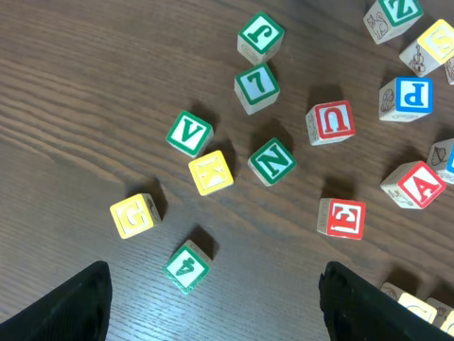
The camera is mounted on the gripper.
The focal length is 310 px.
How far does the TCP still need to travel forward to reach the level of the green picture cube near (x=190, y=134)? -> 177mm
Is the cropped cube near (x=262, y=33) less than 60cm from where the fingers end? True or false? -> true
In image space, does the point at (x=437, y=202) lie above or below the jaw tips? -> above
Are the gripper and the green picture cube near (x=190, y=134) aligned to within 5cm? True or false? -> true
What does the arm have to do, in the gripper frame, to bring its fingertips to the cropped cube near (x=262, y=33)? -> 43mm to the right, 62mm up, 220mm forward
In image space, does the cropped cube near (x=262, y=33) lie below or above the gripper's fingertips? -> above
